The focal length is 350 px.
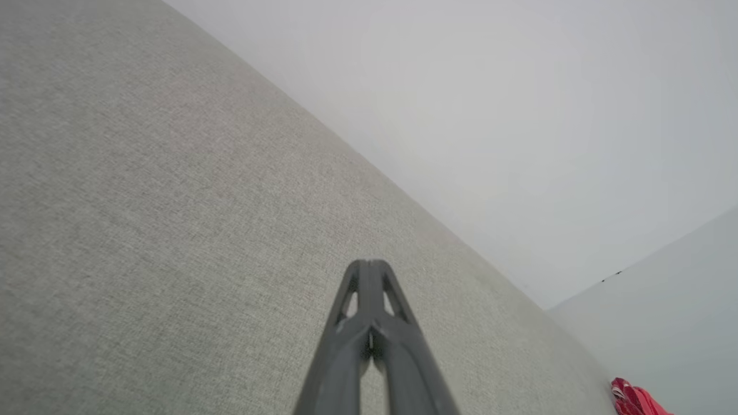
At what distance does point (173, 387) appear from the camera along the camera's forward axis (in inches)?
6.09

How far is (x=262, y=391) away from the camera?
178mm

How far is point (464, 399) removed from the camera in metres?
0.27

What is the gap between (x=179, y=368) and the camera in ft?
0.53
